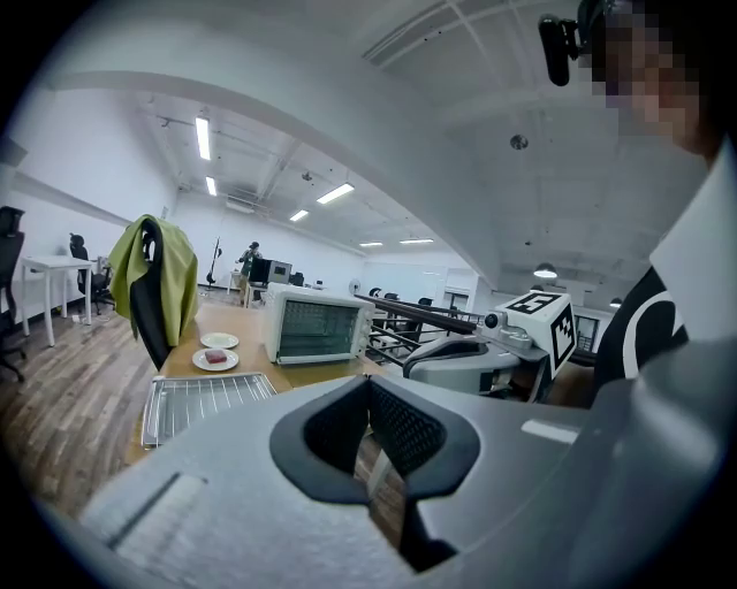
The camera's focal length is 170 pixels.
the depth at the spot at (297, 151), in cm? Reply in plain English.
Around 263 centimeters.
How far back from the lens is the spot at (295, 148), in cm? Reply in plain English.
Roughly 255 centimeters from the viewpoint.
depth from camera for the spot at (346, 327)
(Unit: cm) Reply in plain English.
75 centimeters from the camera.
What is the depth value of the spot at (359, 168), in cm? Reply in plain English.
Somewhere near 139 centimeters.
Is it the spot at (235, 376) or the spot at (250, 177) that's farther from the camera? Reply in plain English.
Probably the spot at (250, 177).
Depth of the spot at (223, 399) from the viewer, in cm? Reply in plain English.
Maybe 32 centimeters.
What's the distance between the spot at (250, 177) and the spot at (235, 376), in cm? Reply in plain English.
499 centimeters or so.
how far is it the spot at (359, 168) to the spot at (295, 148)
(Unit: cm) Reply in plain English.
230 centimeters
